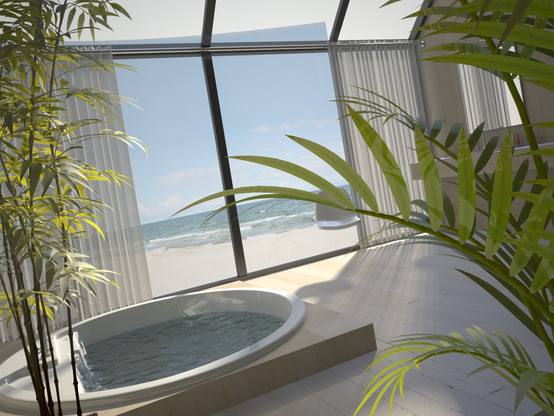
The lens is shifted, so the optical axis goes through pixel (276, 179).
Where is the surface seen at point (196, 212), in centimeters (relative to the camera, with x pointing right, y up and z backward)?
(-245, -101, -1452)

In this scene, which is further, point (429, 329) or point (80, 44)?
point (80, 44)

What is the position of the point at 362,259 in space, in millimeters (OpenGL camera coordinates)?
(781, -728, -4363)

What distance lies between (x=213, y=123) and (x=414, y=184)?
7.50 ft

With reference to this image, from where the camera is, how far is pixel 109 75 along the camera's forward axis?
3803 mm

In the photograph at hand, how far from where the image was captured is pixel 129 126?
1396cm

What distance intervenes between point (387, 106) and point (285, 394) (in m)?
3.68

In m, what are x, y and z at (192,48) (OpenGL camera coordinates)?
(-0.72, 1.11, -4.09)

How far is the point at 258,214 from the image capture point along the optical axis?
15.0 m

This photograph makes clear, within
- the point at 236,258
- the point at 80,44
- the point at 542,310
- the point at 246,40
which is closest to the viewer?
the point at 542,310

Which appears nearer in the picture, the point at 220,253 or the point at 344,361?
the point at 344,361

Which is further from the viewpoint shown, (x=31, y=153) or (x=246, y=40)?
(x=246, y=40)

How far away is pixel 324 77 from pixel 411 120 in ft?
49.0

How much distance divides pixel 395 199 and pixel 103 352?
2746 mm

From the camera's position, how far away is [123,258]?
375 cm

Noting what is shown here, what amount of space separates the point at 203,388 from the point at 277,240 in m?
13.3

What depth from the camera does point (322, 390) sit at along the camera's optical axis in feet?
6.27

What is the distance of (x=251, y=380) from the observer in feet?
6.37

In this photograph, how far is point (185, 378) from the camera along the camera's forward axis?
1.86 metres

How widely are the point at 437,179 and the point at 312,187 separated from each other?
14.9m

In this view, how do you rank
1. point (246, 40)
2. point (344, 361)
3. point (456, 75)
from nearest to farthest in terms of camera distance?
point (344, 361)
point (456, 75)
point (246, 40)

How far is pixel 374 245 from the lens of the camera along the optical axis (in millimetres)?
4958

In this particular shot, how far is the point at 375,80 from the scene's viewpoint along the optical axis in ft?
16.3
